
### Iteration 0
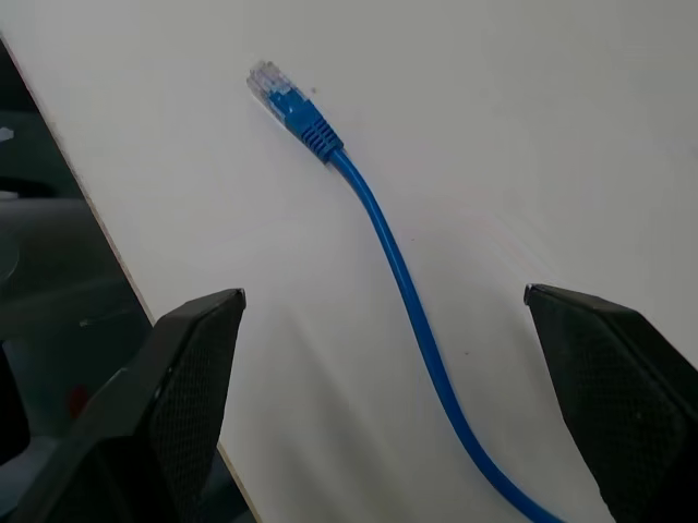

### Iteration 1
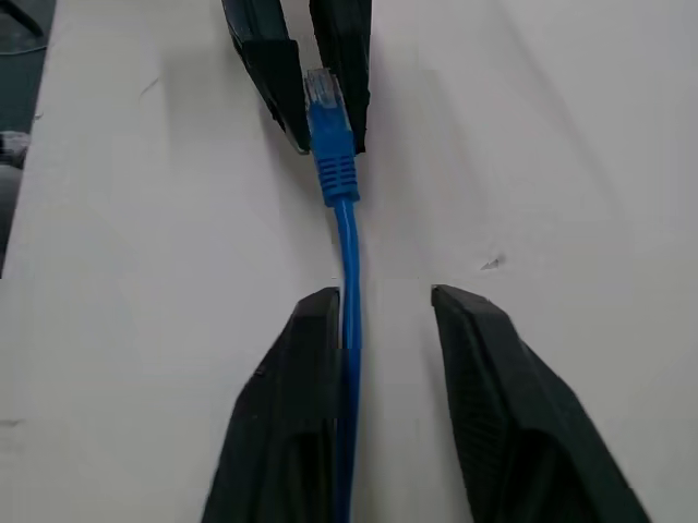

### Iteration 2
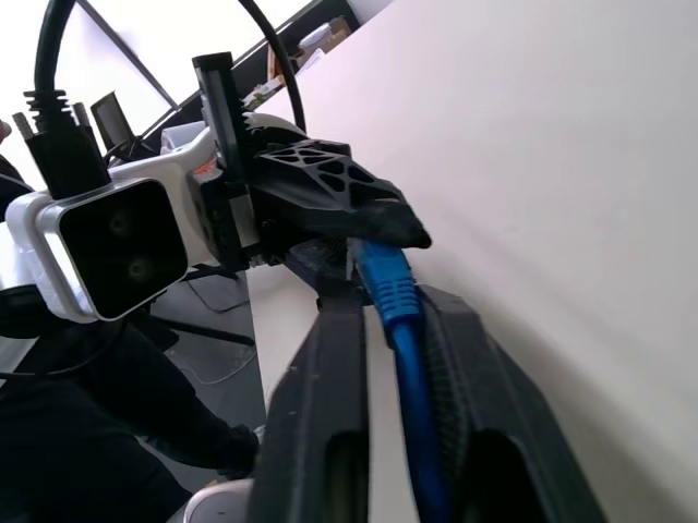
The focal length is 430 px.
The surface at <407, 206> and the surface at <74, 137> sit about 12.0 centimetres from each other.
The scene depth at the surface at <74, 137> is 14.8 centimetres.
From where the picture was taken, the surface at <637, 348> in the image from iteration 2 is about 15.3 centimetres away.
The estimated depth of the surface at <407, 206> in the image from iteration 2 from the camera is 10.9 centimetres.
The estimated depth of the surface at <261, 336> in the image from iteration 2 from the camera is 28.1 centimetres.
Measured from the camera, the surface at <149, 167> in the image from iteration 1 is 16.1 centimetres away.
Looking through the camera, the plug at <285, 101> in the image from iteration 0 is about 16.0 centimetres away.
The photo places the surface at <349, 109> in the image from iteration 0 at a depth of 16.6 centimetres.
